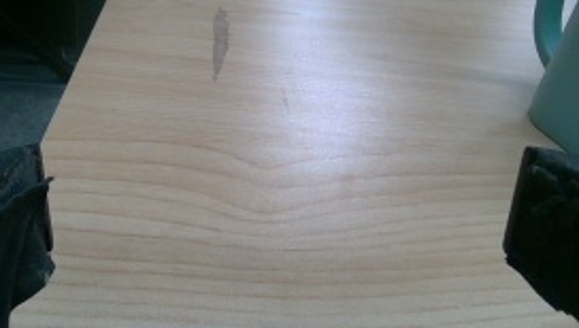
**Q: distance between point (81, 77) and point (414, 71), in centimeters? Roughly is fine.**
approx 18 cm

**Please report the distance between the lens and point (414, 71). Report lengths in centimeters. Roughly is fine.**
About 28 cm.

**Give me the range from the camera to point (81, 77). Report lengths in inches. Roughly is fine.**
Estimated at 8 in.

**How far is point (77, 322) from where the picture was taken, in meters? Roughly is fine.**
Depth: 0.12 m.

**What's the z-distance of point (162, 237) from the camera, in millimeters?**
153 mm from the camera.

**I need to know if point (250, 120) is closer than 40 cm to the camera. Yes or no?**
yes

